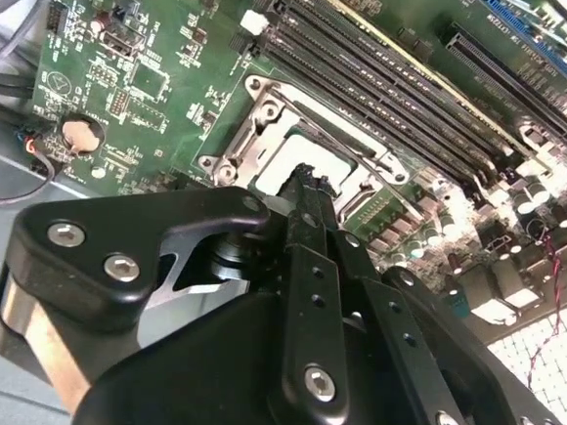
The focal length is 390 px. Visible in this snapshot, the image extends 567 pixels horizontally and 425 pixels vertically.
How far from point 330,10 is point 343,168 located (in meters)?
0.08

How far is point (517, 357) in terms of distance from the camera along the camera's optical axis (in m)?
0.23

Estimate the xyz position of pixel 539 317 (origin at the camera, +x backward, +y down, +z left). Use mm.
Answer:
(-230, 62, -152)

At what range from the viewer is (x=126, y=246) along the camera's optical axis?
0.07 m

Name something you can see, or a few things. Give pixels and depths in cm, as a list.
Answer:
- chip (326,156): 20.3 cm

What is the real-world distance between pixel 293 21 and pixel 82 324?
146mm

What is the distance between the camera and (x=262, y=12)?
0.506ft

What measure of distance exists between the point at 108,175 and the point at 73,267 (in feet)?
0.61

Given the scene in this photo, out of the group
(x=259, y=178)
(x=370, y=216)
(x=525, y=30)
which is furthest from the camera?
(x=370, y=216)

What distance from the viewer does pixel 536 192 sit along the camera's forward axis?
20.7 cm

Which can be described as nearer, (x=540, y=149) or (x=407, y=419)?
(x=407, y=419)

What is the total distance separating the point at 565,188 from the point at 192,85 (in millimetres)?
207

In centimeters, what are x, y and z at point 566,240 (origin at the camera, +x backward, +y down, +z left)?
(-21.9, 1.6, -16.1)

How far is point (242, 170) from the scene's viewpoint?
21.5cm

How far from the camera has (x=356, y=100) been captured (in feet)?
0.62

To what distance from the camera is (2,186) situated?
214 millimetres

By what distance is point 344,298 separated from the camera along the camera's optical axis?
102 millimetres

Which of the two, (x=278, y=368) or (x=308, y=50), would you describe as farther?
(x=308, y=50)
